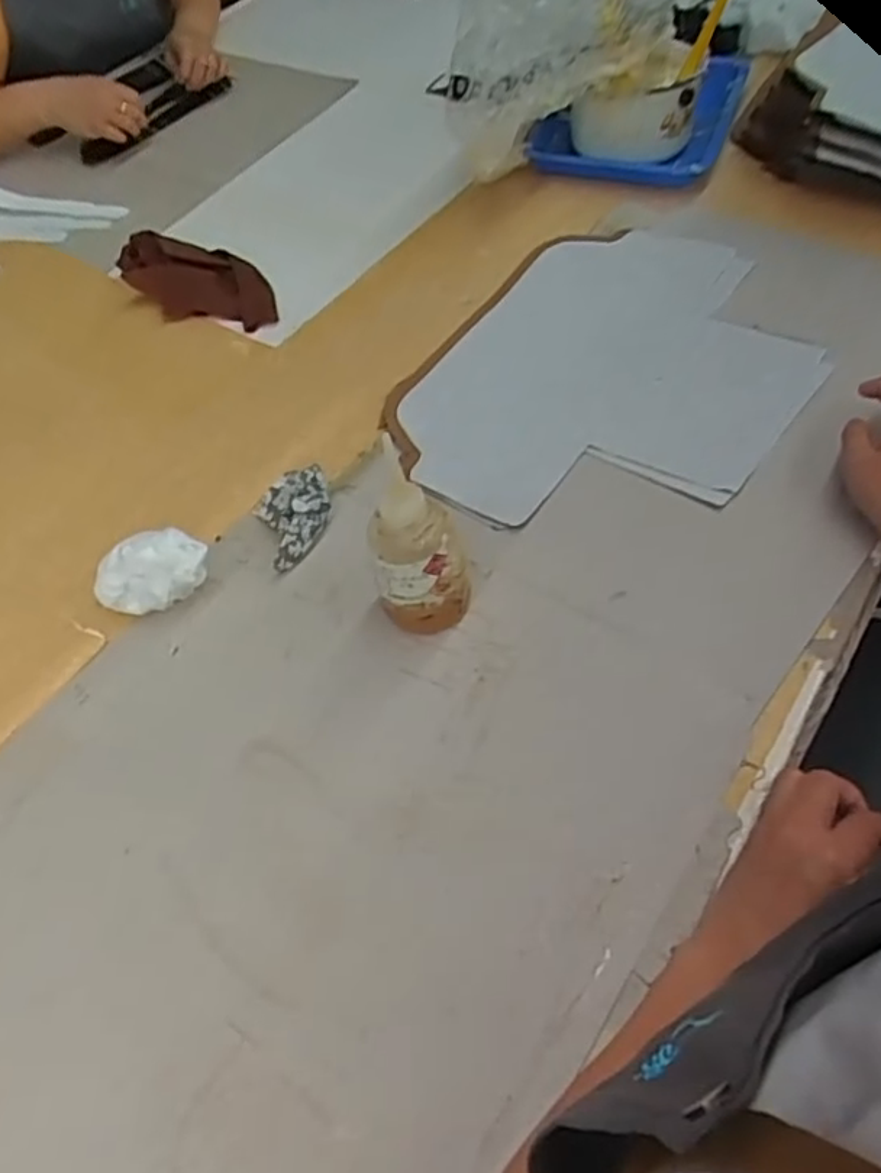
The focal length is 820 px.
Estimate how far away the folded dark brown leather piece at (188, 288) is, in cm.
89.1
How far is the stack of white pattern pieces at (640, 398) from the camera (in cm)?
72.8
